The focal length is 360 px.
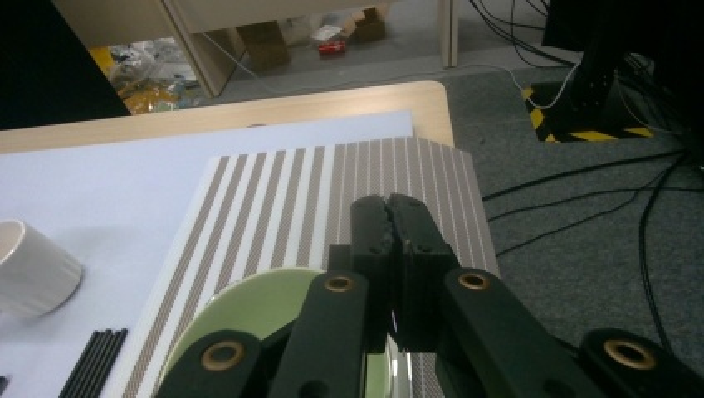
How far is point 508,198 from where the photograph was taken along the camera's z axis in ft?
3.696

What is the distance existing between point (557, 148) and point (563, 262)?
0.457 m

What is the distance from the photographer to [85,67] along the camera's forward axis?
135.3 centimetres

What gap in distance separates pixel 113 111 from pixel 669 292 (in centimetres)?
196.0

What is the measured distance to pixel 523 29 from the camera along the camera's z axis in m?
1.790

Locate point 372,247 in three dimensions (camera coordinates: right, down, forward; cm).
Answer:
(0.5, 1.1, 8.2)

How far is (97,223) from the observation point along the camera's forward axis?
0.382 metres

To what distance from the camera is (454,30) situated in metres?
1.562

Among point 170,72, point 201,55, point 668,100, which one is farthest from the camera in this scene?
point 170,72

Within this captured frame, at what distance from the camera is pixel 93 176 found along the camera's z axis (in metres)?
0.438

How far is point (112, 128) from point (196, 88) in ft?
4.835

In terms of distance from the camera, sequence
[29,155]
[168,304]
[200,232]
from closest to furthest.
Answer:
1. [168,304]
2. [200,232]
3. [29,155]

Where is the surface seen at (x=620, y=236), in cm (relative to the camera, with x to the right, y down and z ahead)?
(72.9, 10.0, 97.4)

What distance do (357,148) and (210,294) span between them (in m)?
0.200

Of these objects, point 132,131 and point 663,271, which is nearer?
point 132,131

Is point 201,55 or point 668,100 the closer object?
point 668,100

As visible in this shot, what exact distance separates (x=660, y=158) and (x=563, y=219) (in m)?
0.408

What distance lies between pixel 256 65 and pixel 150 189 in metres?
1.750

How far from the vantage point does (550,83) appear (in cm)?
144.9

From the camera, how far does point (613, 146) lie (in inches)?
46.75

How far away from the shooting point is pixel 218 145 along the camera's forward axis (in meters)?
0.432

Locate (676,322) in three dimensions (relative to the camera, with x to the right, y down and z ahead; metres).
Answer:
(0.734, 0.279, 0.811)
